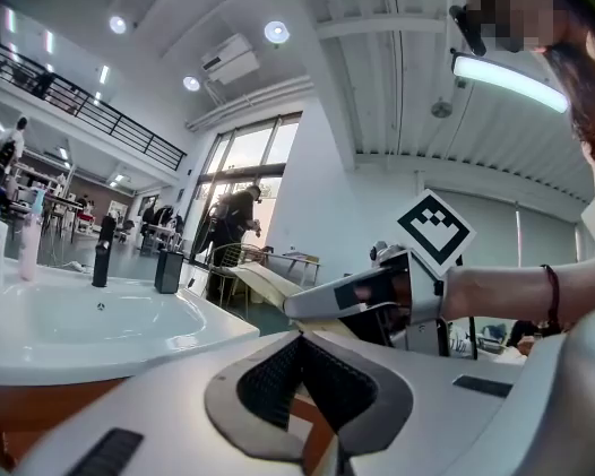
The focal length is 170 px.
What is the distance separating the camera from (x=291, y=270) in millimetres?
2205

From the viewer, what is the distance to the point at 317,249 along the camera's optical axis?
8.387 feet

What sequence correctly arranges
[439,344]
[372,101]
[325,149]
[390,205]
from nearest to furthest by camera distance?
[439,344]
[372,101]
[390,205]
[325,149]

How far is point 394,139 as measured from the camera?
6.678 feet

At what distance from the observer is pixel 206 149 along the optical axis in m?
4.941

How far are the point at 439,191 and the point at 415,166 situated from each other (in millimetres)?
566

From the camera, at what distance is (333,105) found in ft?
5.103

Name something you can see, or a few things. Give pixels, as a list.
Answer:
- sink (74,323)

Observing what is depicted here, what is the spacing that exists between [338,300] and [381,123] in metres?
2.510

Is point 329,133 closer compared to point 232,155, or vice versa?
point 329,133

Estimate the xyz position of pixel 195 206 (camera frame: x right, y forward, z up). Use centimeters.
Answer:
(-306.2, 469.0, 97.5)

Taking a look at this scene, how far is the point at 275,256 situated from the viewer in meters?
2.102

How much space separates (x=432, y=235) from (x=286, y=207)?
113.38 inches

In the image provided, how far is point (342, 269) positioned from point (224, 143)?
17.395 ft

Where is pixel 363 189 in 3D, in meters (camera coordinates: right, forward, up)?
(0.996, 2.459, 0.745)

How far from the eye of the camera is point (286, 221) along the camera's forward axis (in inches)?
113.13

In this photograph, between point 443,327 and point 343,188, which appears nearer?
point 443,327

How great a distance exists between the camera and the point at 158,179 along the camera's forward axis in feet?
15.212
